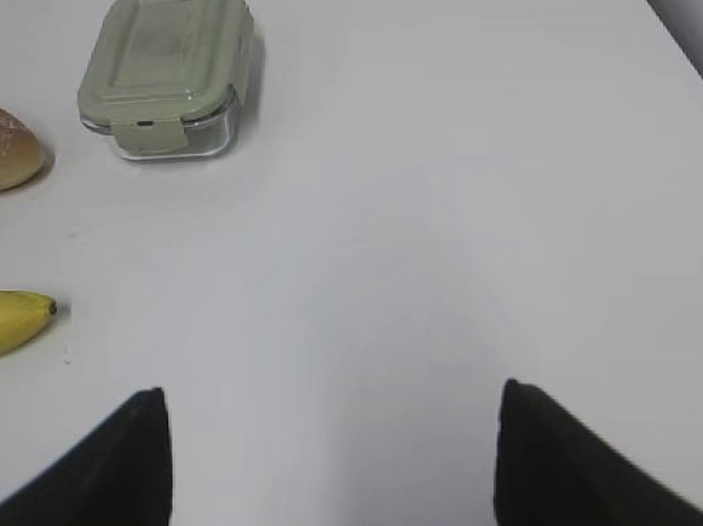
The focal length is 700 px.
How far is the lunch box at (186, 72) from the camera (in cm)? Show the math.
True span ≈ 10.6 cm
Opposite edges: (84, 72), (250, 72)
Apparent span = 250 - 84 = 166 px
Distance = focal length * true span / apparent span = 700 * 10.6 / 166 = 44.7 cm
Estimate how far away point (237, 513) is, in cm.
33.6
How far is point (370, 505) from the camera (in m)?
0.33
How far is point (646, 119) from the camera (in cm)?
45.8
